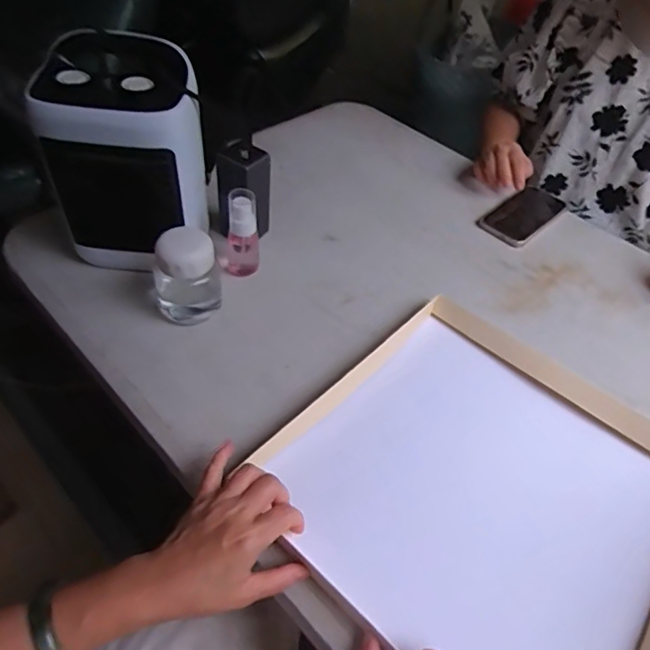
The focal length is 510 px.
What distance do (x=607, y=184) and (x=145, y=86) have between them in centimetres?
80.4

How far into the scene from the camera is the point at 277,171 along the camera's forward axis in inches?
34.39

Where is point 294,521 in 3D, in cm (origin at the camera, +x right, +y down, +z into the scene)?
(-2.5, 16.2, 42.0)

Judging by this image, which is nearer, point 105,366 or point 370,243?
point 105,366

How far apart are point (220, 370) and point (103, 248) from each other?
0.233 m

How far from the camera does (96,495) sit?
1473mm

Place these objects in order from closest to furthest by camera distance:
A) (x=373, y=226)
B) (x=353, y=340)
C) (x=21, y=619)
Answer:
(x=21, y=619), (x=353, y=340), (x=373, y=226)

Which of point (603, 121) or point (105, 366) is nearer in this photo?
point (105, 366)

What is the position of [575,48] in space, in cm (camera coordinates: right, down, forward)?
(43.7, -48.3, 89.2)

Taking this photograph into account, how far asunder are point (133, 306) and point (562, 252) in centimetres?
62.5

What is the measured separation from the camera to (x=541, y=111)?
3.172 feet

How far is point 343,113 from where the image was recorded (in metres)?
1.057

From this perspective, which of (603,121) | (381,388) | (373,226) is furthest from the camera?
(603,121)

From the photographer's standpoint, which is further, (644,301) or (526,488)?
(644,301)

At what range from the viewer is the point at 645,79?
2.717ft

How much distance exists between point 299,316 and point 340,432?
0.575 ft

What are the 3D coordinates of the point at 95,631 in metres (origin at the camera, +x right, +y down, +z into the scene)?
(-0.165, 0.221, 0.368)

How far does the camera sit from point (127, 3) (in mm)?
1112

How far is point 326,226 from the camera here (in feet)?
2.576

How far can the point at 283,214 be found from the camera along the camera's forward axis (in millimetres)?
802

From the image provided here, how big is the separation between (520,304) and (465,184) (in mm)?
311

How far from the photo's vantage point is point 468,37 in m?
2.251

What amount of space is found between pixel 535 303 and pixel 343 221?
306 millimetres
